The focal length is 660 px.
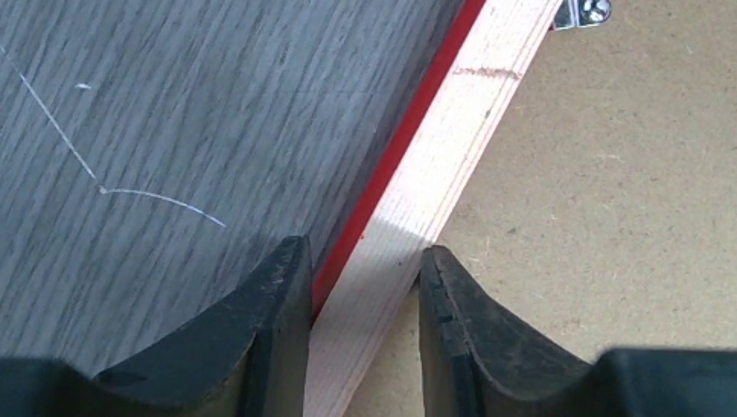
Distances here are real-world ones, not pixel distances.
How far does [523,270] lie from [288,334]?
0.075 m

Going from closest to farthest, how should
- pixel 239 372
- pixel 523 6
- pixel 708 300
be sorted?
1. pixel 239 372
2. pixel 523 6
3. pixel 708 300

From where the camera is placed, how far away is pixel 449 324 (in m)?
0.094

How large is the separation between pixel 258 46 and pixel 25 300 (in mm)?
79

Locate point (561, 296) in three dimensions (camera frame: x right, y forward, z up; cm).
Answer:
(4.7, 16.1, -2.1)

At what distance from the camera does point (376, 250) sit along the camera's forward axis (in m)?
0.142

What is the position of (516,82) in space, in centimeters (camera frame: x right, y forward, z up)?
(3.2, 14.0, 2.7)

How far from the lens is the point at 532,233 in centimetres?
15.7

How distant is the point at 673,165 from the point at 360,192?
7.7cm

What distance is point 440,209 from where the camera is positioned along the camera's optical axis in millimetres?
142

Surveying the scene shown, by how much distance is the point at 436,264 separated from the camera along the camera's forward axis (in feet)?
0.405

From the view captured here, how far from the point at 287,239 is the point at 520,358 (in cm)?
7.1

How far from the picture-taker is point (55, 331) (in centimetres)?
15.3

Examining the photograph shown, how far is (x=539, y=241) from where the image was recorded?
15.8cm

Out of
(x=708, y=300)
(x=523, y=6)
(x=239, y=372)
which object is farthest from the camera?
(x=708, y=300)

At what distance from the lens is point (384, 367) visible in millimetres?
157

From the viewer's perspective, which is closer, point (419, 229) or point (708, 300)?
point (419, 229)

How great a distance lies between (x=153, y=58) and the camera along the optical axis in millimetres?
147

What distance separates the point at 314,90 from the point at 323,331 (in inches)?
2.16

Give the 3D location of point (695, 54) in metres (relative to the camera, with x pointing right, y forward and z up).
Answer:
(0.079, 0.156, 0.037)

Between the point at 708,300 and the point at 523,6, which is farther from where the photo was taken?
the point at 708,300

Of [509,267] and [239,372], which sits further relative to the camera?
[509,267]

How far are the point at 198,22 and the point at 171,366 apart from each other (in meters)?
0.093
